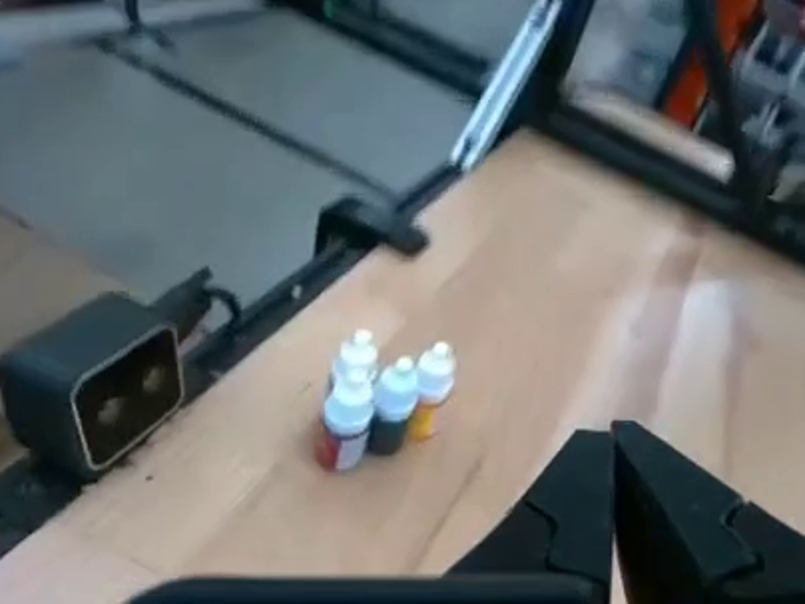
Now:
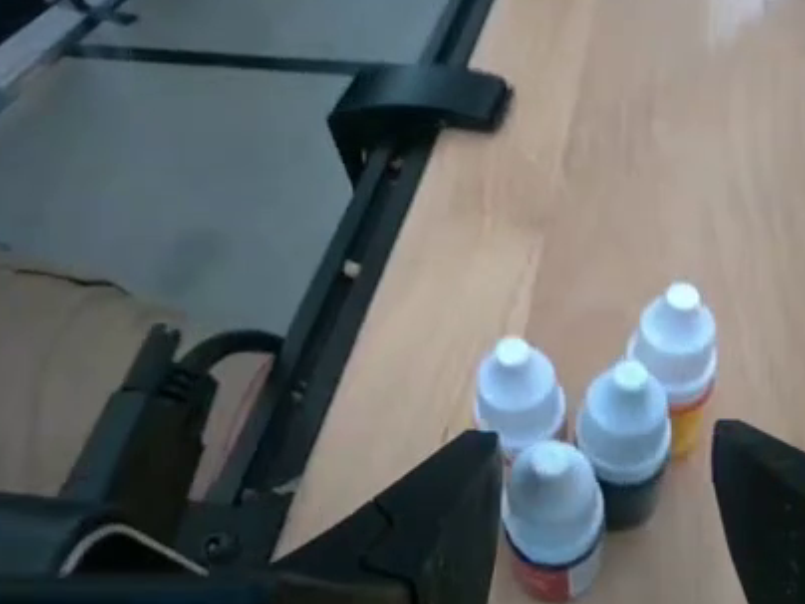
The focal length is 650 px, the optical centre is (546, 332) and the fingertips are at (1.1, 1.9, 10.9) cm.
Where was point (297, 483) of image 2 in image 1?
[222, 374]
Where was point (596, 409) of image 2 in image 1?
[385, 378]
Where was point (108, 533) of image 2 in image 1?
[167, 328]
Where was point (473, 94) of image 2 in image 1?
[407, 235]
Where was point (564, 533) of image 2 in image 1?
[350, 414]
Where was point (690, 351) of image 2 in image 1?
[439, 374]
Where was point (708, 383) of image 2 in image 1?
[443, 397]
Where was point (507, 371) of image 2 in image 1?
[355, 344]
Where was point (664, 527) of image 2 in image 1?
[398, 463]
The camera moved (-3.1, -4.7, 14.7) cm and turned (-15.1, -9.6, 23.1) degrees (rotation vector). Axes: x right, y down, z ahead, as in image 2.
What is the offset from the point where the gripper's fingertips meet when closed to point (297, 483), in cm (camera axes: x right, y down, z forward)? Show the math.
Match in image 1: (222, 374)
Lens distortion: small
Without the rotation = (222, 374) rotated by (15.1, 9.6, -23.1) degrees = (354, 304)
Parallax in y = 304 - 483 = -179 px
Pixels from centre = 304 - 332 = -28 px
Depth = (focal length · move down - pixels from centre · move ahead) / parallax = (650 · (-4.7) - (-28) · 14.7) / (-179) = (-3055 - (-411.6)) / (-179) = -2643.4 / (-179) = 14.8 cm
Right of the camera = (x - centre x) · depth / focal length = (297 - 546) · 14.8 / 650 = -5.7 cm
Down from the camera = (y - centre y) · depth / focal length = (483 - 332) · 14.8 / 650 = 3.4 cm
Offset = (right, down, depth) - fingertips = (-5.7, 3.4, 14.8) - (1.1, 1.9, 10.9) = (-6.8, 1.5, 3.9) cm
Between the fingers? no
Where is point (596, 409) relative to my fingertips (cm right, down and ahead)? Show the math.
Match in image 1: (385, 378)
Lens distortion: small
Without the rotation = (385, 378) rotated by (15.1, 9.6, -23.1) degrees = (490, 248)
Parallax in y = 248 - 409 = -161 px
Pixels from centre = 248 - 332 = -84 px
Depth = (focal length · move down - pixels from centre · move ahead) / parallax = (650 · (-4.7) - (-84) · 14.7) / (-161) = (-3055 - (-1234.8)) / (-161) = -1820.2 / (-161) = 11.3 cm
Right of the camera = (x - centre x) · depth / focal length = (596 - 546) · 11.3 / 650 = 0.9 cm
Down from the camera = (y - centre y) · depth / focal length = (409 - 332) · 11.3 / 650 = 1.3 cm
Offset = (right, down, depth) - fingertips = (0.9, 1.3, 11.3) - (1.1, 1.9, 10.9) = (-0.2, -0.6, 0.4) cm
Between the fingers? maybe
